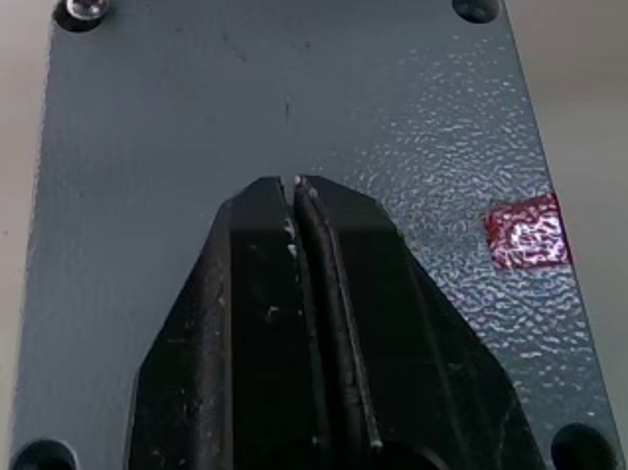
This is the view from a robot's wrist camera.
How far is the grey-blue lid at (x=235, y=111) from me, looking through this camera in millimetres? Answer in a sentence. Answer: The camera sees the grey-blue lid at (x=235, y=111) at a depth of 109 millimetres.
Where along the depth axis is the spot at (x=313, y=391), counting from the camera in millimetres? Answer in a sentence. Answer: In this image, the depth of the spot at (x=313, y=391) is roughly 65 millimetres.
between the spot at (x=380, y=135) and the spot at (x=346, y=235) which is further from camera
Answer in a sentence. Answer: Comparing the spot at (x=380, y=135) with the spot at (x=346, y=235), the object at greater depth is the spot at (x=380, y=135).
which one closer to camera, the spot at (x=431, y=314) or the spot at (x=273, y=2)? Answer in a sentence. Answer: Comparing the spot at (x=431, y=314) and the spot at (x=273, y=2), the smaller distance from the camera belongs to the spot at (x=431, y=314).
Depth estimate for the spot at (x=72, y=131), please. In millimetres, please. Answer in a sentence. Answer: By my estimate, the spot at (x=72, y=131) is 103 millimetres from the camera.
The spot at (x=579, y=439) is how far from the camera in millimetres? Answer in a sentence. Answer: The scene depth at the spot at (x=579, y=439) is 96 millimetres.
